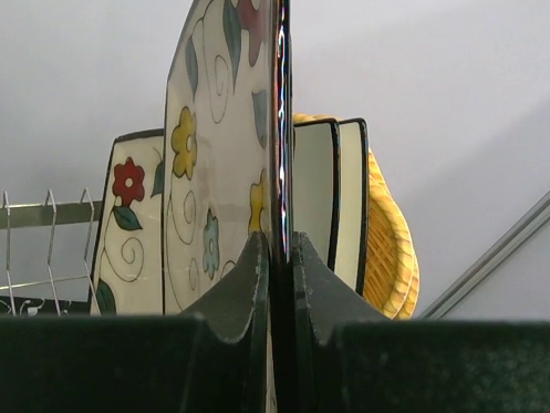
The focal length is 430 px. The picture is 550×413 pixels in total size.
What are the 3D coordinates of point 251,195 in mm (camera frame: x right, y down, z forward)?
(-9, -4, 165)

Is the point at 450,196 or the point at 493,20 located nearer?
the point at 493,20

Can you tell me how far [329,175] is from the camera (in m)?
0.25

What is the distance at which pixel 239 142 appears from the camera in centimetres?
17.4

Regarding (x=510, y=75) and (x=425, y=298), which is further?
(x=425, y=298)

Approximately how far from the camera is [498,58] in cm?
53.1

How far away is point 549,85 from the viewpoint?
22.61 inches

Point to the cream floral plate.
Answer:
[219,119]

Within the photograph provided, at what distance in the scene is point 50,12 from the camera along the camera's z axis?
0.41 metres

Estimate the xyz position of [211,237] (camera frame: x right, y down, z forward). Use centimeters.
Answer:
(-3.0, 1.5, 21.1)

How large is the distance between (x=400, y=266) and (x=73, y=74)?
0.38 meters

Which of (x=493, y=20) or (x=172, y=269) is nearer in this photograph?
(x=172, y=269)

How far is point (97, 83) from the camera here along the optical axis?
0.46m

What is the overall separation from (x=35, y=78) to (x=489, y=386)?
20.18 inches

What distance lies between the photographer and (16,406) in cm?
3.1

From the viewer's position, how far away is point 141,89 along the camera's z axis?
477 millimetres

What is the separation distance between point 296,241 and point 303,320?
2.01 inches

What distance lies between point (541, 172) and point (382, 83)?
37.2 cm
